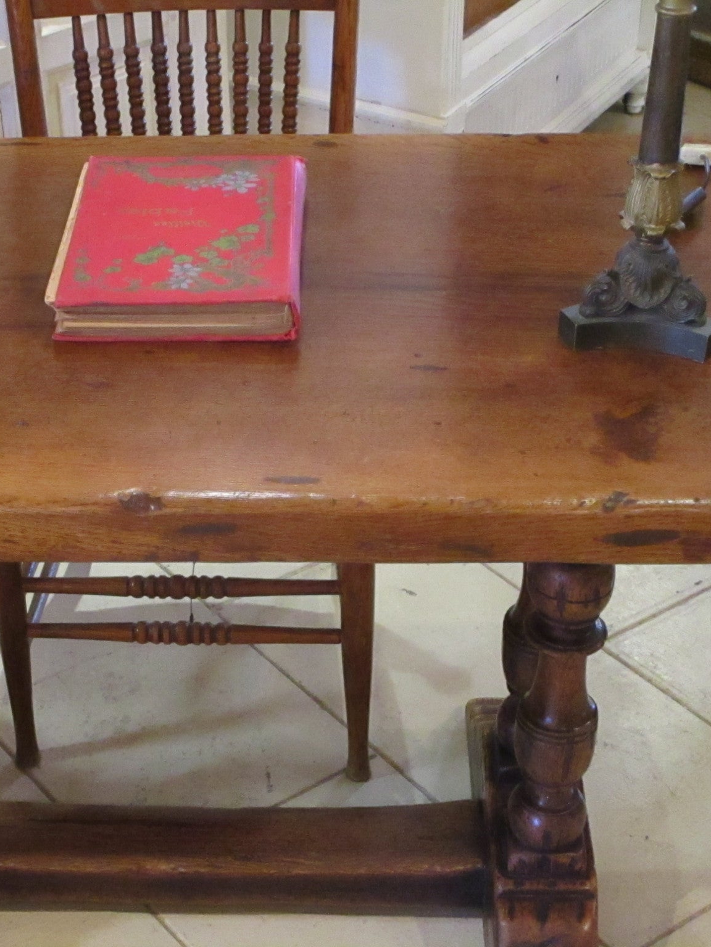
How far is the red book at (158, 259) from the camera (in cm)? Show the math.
Opposite edges: (55, 256), (301, 254)
True size ~ 21.1 cm
Size in the image = sqrt((301 - 55)**2 + (256 - 254)**2) = 246 px
Focal length ~ 1370 px
Depth = focal length * true size / size in the image = 1370 * 21.1 / 246 = 117.5 cm
